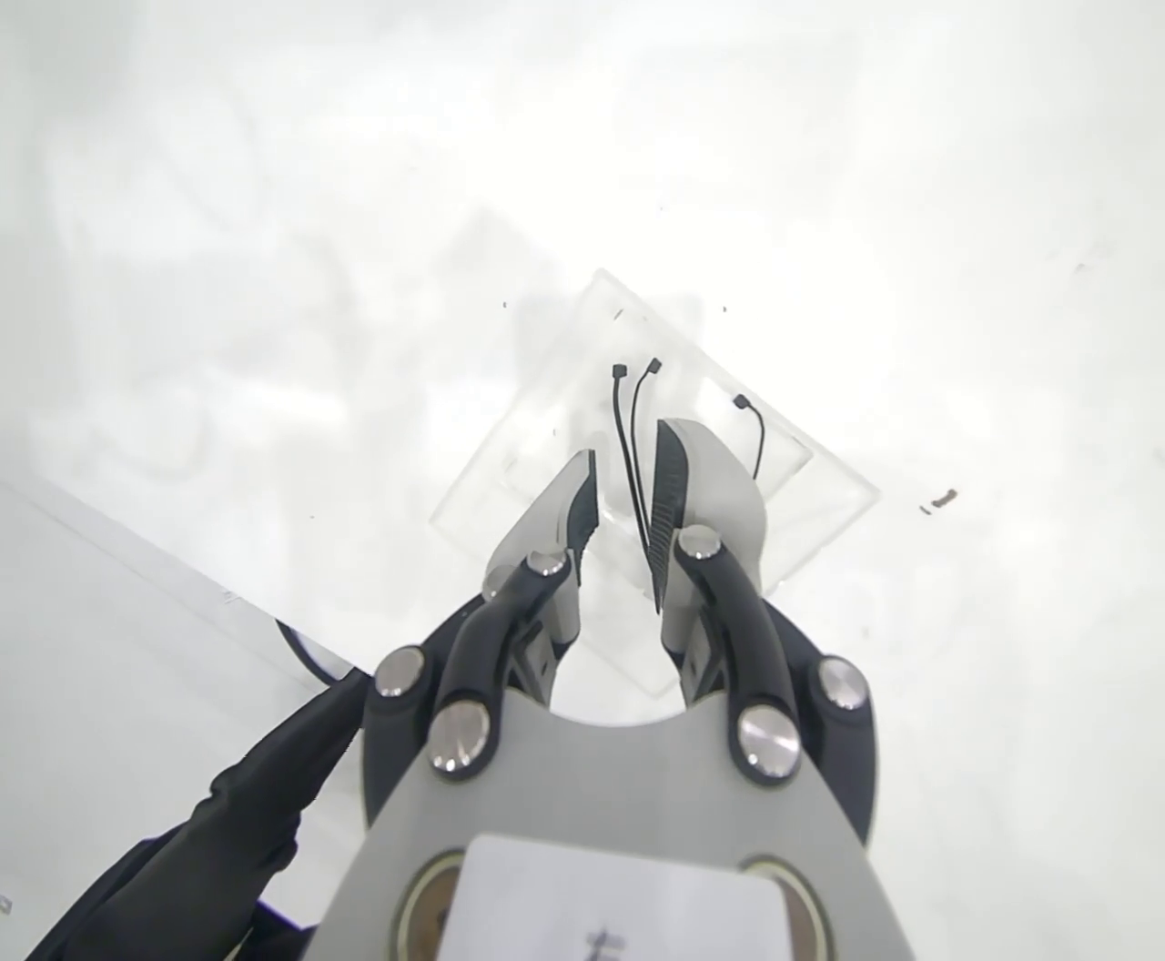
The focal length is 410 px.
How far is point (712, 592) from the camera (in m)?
0.08
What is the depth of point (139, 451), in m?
0.19
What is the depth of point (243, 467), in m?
0.18
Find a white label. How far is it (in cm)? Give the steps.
Location: (528, 899)
Edges: (454, 898), (783, 898)
Size in pixels = 783 - 454 = 329 px
True size ≈ 3.6 cm
Depth = focal length × true size / size in pixels = 410 × 3.6 / 329 = 4.5 cm
